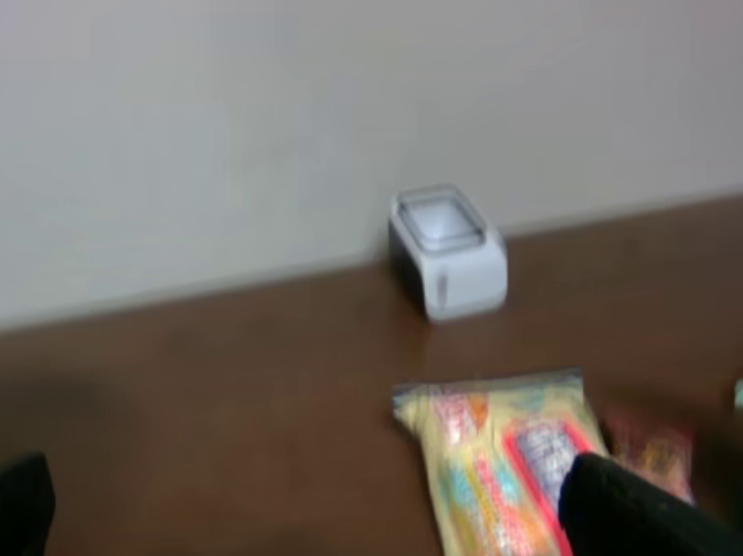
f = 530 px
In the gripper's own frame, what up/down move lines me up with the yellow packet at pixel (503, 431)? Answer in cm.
down by 13.8
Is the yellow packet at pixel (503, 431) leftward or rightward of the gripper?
right
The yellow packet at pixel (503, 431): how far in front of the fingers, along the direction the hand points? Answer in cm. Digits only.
17.4
